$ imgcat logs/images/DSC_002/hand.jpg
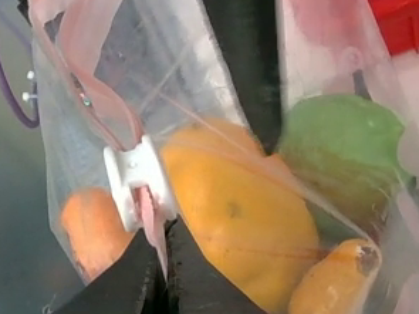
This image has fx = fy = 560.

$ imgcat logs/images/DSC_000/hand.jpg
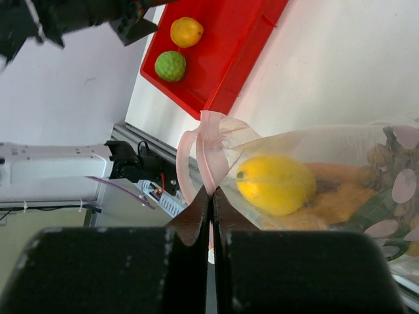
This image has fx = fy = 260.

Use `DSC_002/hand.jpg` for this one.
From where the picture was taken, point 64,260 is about 19.4 in away.
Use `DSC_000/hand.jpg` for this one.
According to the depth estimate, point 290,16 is 18.1 in from the camera.
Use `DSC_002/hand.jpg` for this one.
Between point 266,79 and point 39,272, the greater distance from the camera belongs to point 39,272.
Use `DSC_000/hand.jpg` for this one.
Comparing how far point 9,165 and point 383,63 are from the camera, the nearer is point 383,63.
